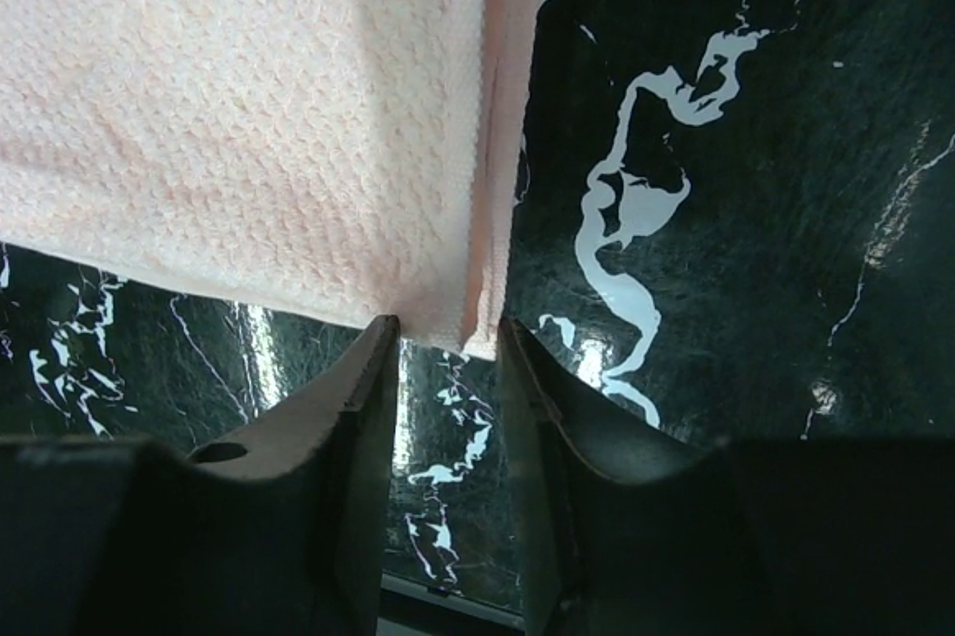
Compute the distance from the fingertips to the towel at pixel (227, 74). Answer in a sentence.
The distance separating the towel from the fingertips is 7.7 centimeters.
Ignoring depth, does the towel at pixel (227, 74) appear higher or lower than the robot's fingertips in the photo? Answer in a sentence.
In the photo, the towel at pixel (227, 74) appears higher than the robot's fingertips.
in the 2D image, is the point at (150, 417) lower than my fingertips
Yes.
